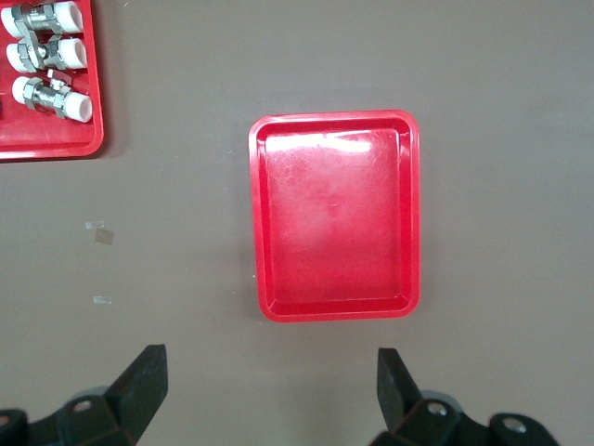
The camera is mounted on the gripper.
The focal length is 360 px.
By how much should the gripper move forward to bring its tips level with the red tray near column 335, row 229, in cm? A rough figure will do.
44 cm.
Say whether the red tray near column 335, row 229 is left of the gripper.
No.
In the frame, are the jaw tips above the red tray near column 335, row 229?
No.
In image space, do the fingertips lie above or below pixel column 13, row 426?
Above.
